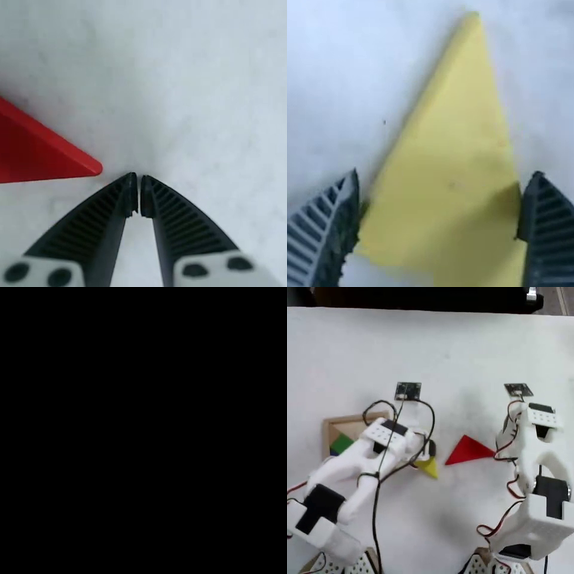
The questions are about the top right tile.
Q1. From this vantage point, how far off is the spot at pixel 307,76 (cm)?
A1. Approximately 11.0 cm.

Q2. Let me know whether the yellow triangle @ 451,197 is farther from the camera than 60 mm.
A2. Yes.

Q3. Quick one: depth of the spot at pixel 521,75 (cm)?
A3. Approximately 12.0 cm.

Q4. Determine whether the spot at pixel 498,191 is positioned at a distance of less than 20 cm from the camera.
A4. Yes.

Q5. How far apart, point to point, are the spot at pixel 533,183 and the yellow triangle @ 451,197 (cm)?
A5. Approximately 2.1 cm.

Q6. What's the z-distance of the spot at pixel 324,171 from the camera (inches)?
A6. Approximately 4.7 in.

